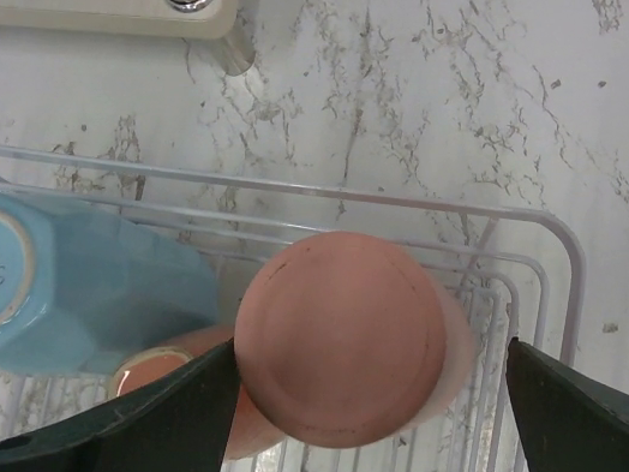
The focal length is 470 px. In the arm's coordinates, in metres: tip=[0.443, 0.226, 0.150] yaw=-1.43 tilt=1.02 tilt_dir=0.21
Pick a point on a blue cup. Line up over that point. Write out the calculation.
Blue cup: at (106, 290)
Going straight down, the gripper lands at: (372, 354)
Gap right in the picture ~ -0.111 m
Gap up in the picture ~ 0.027 m
Picture right, in the arm's axes = (cos(yaw), sin(yaw)) = (cos(-1.43), sin(-1.43)) = (0.140, -0.990)
Picture up, in the arm's axes = (-sin(yaw), cos(yaw)) = (0.990, 0.140)
Move = gap right * picture right + gap up * picture up = -0.111 * (0.140, -0.990) + 0.027 * (0.990, 0.140) = (0.011, 0.114) m
Goal = tip + move = (0.443, 0.226) + (0.011, 0.114) = (0.454, 0.340) m
Distance to move = sqrt(0.011**2 + 0.114**2) = 0.115 m
Lined up to begin with (within 0.02 m)? 0.115 >= 0.02, so no
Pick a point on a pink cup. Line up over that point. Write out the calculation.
Pink cup: at (339, 338)
Going straight down, the gripper lands at: (372, 354)
Gap right in the picture ~ -0.006 m
Gap up in the picture ~ 0.005 m
Picture right, in the arm's axes = (cos(yaw), sin(yaw)) = (cos(-1.43), sin(-1.43)) = (0.140, -0.990)
Picture up, in the arm's axes = (-sin(yaw), cos(yaw)) = (0.990, 0.140)
Move = gap right * picture right + gap up * picture up = -0.006 * (0.140, -0.990) + 0.005 * (0.990, 0.140) = (0.004, 0.007) m
Goal = tip + move = (0.443, 0.226) + (0.004, 0.007) = (0.447, 0.233) m
Distance to move = sqrt(0.004**2 + 0.007**2) = 0.008 m
Lined up to begin with (within 0.02 m)? 0.008 < 0.02, so yes
